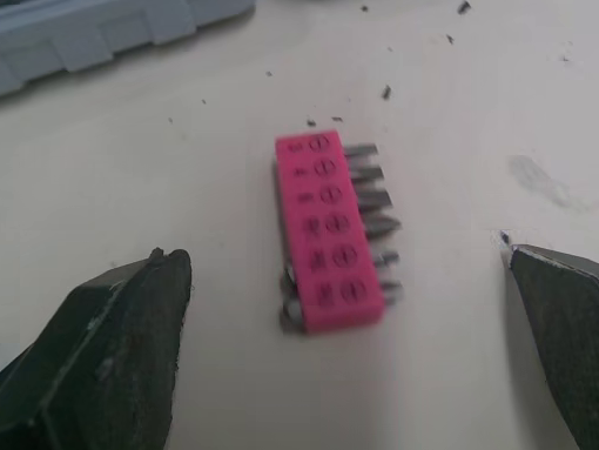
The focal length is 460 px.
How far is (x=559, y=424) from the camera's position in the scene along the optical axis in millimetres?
90

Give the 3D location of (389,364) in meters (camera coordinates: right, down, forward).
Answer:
(0.019, 0.030, 0.099)

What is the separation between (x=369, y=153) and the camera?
0.12m

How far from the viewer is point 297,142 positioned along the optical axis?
113 millimetres

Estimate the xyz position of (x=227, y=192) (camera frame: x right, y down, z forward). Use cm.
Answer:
(-2.0, -0.9, 12.6)

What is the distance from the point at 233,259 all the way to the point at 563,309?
7.2 cm

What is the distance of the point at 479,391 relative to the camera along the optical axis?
3.76 inches

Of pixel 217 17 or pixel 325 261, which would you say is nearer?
pixel 325 261

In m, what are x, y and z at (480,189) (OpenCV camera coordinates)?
(0.049, -0.010, 0.122)

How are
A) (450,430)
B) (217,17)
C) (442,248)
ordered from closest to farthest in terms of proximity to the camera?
(450,430)
(442,248)
(217,17)

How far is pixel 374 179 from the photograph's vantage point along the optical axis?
0.12 meters

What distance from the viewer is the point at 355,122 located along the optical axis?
0.14 metres

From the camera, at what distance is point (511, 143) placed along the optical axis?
131mm

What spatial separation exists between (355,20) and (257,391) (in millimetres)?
128

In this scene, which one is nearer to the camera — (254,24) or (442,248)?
(442,248)

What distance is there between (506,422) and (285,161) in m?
0.07

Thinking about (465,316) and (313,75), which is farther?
(313,75)

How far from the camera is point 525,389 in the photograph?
9.5cm

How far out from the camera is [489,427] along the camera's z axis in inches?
3.62

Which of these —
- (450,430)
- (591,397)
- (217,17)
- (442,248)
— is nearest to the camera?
(591,397)

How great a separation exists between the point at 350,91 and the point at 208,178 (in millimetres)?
54

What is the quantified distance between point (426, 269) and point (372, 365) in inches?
1.05

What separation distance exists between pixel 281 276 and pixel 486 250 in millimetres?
51
